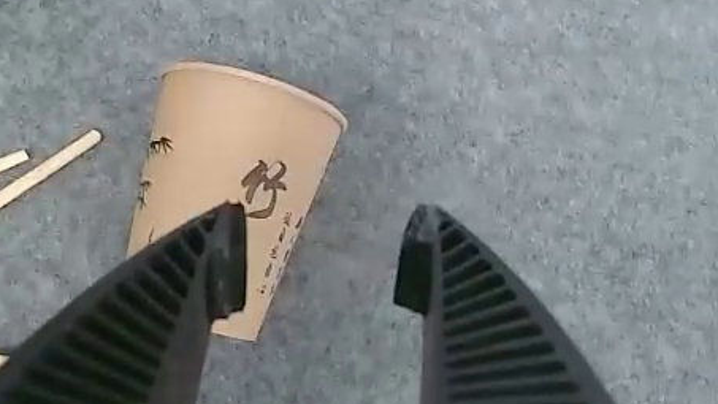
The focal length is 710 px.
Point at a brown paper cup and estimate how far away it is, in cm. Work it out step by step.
Position in the image: (244, 137)
Edges: (147, 163), (300, 228)
Size in pixels = √((300 − 147)² + (228 − 163)²) = 166 px
Actual size ≈ 6.0 cm
Distance from the camera = focal length × actual size ÷ size in pixels = 710 × 6.0 ÷ 166 = 25.7 cm
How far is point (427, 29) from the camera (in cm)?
37.4
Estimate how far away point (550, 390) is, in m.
0.086
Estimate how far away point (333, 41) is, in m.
0.349
